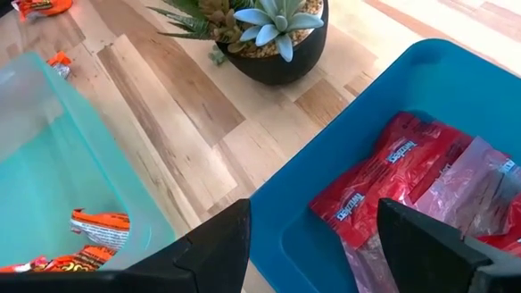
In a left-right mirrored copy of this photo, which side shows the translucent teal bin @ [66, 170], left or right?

right

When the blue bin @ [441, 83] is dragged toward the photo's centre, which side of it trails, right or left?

right

